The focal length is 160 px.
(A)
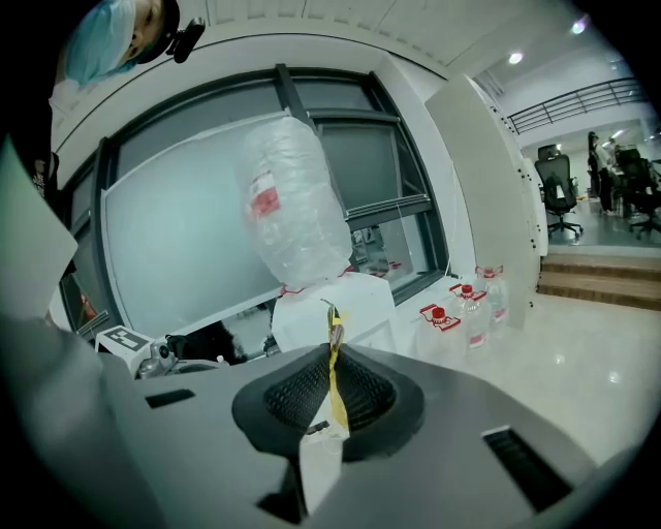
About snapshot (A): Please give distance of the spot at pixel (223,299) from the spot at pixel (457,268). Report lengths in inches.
Around 74 inches.
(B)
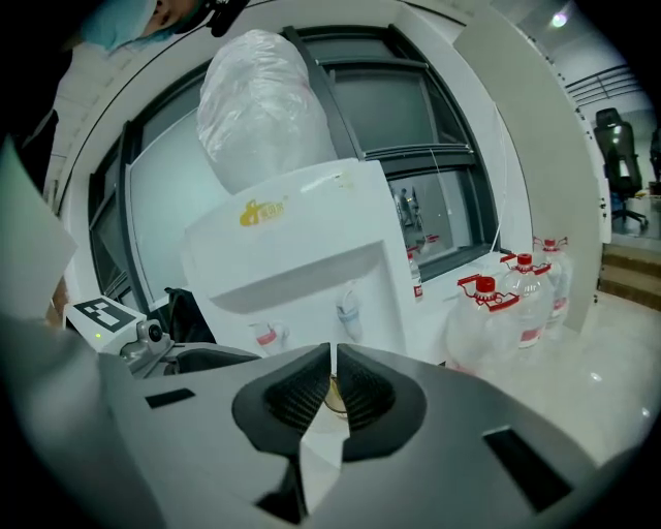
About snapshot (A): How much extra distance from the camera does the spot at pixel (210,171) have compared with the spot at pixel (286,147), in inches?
Around 18 inches.
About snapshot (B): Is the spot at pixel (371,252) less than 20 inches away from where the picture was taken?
Yes.
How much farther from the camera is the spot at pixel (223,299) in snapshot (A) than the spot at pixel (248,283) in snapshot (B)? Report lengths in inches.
26 inches.
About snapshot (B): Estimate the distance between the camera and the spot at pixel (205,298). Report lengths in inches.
Around 7 inches.
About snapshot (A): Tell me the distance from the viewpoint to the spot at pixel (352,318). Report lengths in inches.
Around 14 inches.
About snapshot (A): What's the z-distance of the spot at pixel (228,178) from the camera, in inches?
Around 32 inches.
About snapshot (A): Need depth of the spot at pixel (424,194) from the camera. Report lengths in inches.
Around 48 inches.
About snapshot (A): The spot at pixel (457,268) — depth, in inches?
Around 47 inches.
